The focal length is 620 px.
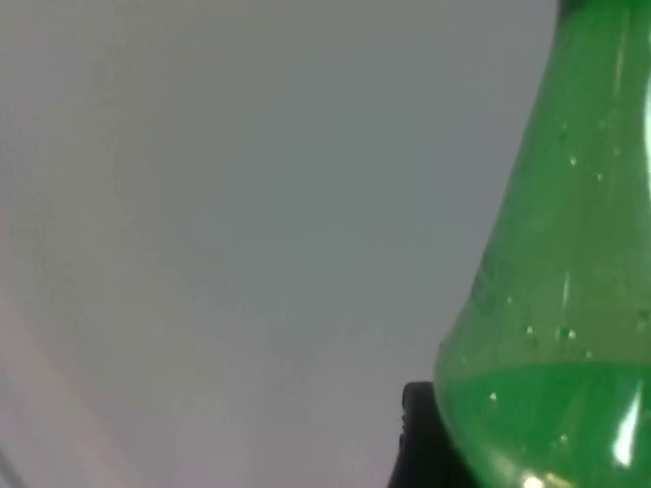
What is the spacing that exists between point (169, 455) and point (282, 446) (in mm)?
57

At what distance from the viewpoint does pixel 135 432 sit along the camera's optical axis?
0.30 metres

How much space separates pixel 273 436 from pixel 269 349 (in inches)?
2.10

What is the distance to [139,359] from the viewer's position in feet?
0.94

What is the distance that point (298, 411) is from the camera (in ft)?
1.04

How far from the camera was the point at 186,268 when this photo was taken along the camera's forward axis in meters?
0.28

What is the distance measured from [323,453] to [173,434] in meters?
0.08

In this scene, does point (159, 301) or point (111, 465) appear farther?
point (111, 465)

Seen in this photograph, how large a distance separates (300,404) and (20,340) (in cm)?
13.3

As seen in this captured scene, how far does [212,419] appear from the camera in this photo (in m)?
0.31

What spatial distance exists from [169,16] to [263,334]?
0.14 m

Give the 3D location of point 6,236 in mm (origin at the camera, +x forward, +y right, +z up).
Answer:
(265, -136, 8)

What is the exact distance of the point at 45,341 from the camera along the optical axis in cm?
28.1

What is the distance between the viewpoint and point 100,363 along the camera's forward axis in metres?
0.29

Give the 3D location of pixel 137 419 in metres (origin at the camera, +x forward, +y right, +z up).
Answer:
(0.301, -0.092, -0.079)

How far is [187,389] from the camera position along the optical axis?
300 millimetres

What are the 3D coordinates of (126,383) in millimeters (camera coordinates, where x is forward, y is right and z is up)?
(292, -94, -60)

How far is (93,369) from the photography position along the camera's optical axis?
288 mm

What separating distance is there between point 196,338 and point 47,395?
0.245 feet
